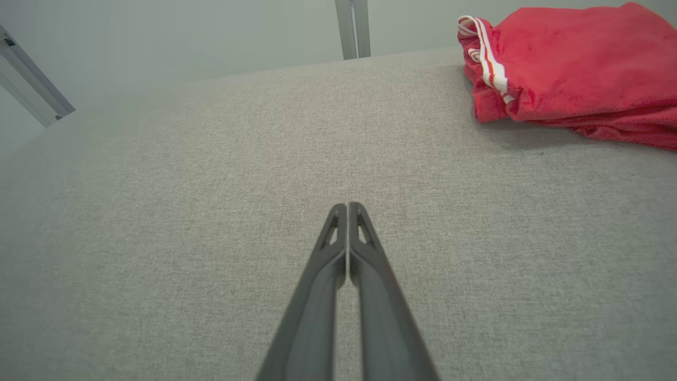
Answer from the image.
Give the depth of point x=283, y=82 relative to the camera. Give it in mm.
~380 mm
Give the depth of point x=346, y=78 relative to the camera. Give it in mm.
~350 mm
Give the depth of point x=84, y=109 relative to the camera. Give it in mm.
~475 mm
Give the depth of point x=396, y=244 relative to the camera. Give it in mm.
~179 mm
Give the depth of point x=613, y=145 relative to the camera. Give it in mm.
~202 mm
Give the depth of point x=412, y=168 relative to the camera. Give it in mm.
~218 mm
